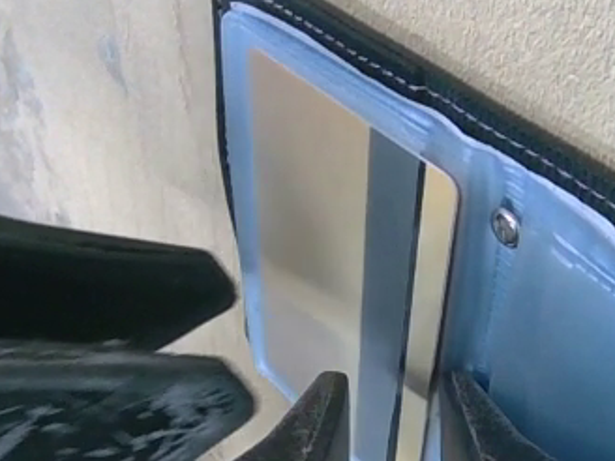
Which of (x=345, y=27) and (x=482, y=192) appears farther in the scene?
(x=345, y=27)

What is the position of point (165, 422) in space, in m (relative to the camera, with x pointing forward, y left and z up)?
(0.138, 0.023, -0.032)

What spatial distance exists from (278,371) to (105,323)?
0.042 m

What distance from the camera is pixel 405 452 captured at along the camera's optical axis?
6.38 inches

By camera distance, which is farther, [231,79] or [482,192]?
[231,79]

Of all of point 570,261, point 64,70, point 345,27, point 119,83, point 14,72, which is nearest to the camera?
point 570,261

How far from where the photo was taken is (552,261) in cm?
10.9

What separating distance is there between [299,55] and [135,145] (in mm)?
127

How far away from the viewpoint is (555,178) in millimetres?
106

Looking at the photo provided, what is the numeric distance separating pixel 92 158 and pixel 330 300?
166 mm

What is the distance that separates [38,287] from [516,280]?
102mm

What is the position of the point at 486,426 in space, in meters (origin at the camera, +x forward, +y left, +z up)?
(0.108, -0.025, -0.027)

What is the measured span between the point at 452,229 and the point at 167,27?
0.360 feet

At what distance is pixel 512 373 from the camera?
124mm

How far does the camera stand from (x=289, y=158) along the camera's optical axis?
154mm

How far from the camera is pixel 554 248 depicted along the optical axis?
4.26 inches

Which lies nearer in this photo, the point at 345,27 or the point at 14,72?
the point at 345,27

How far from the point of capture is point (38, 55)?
0.310 meters

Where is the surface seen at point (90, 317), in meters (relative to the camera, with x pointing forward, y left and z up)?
(0.178, 0.045, -0.019)

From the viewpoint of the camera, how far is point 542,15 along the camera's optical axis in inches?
4.11

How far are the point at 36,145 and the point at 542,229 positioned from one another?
30.0 centimetres

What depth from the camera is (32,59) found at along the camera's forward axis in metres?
0.320

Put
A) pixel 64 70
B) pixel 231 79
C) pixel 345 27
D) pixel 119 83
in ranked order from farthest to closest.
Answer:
pixel 64 70 > pixel 119 83 > pixel 231 79 > pixel 345 27
